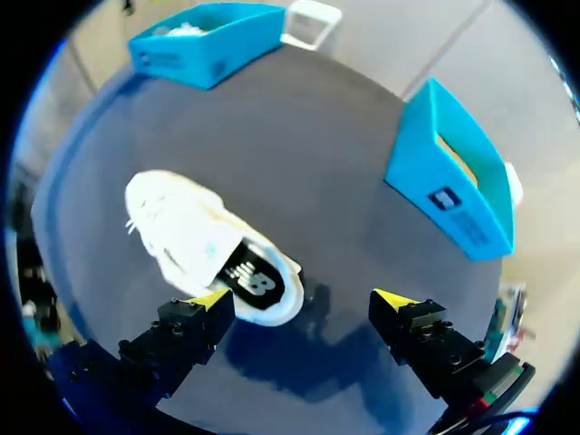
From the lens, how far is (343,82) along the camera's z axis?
383 millimetres

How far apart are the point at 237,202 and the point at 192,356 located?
235mm

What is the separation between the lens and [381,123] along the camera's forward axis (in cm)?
37.3

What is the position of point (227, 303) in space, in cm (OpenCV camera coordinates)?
(-4.7, 5.0, 10.6)

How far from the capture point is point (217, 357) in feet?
0.700

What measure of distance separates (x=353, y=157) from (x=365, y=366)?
38.4 centimetres

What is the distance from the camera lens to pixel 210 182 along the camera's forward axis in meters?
0.265

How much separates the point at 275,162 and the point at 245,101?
0.158m

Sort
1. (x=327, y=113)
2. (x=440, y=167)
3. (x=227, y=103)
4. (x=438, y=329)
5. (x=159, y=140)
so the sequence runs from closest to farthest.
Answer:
(x=438, y=329) < (x=440, y=167) < (x=159, y=140) < (x=227, y=103) < (x=327, y=113)

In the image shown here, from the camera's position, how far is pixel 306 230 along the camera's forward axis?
282 mm

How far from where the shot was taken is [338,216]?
11.73 inches

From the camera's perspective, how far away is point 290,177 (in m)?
0.294

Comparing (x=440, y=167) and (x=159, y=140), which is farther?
(x=159, y=140)

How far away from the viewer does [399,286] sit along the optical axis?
0.297 meters

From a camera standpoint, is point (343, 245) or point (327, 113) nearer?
point (343, 245)

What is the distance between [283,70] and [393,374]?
0.719 meters

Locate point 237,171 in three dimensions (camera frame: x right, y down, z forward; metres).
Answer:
(-0.101, -0.080, 0.278)

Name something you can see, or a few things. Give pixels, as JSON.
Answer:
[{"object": "black insole", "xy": [255, 282]}]
